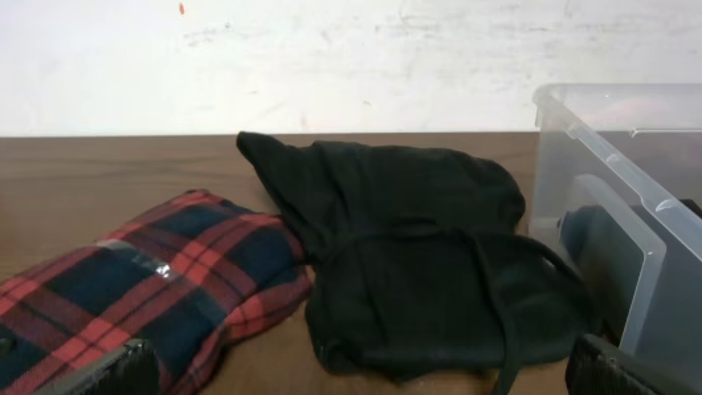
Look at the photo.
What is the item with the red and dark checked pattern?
It is a piece of plaid fabric, possibly a folded shirt.

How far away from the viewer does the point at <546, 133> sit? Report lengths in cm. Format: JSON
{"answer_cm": 34.0}

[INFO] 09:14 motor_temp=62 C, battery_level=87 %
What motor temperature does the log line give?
The log line gives a motor temperature of 62 C.

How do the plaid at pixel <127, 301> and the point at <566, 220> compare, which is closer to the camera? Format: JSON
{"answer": "plaid at pixel <127, 301>"}

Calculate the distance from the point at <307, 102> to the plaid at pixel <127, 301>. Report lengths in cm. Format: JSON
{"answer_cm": 39.7}

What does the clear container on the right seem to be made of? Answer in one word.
Plastic

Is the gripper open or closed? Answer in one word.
Open

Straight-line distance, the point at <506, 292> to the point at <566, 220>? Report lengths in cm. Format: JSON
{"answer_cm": 9.7}

